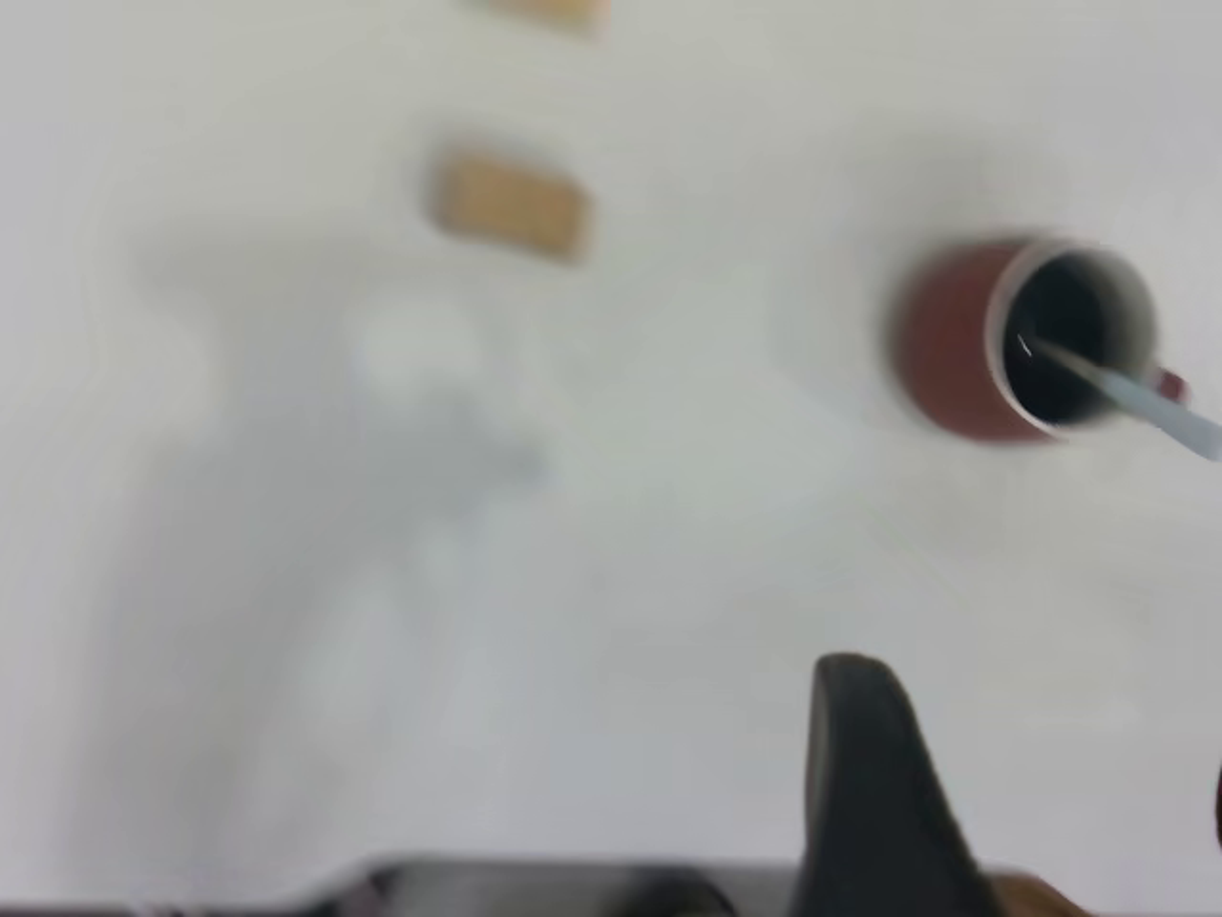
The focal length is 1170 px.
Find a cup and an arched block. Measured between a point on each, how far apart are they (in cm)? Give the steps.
Cup: pixel (946, 344), depth ≈ 53.1 cm
Arched block: pixel (510, 203), depth ≈ 49.6 cm
Offset in the image plane ≈ 20.2 cm
Depth offset = 53.1 - 49.6 = 3.5 cm
Total distance = sqrt(offset in the image plane^2 + depth offset^2) = sqrt(20.2^2 + 3.5^2) = 20.5 cm
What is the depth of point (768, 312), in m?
0.559
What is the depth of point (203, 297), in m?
0.505
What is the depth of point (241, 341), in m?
0.509
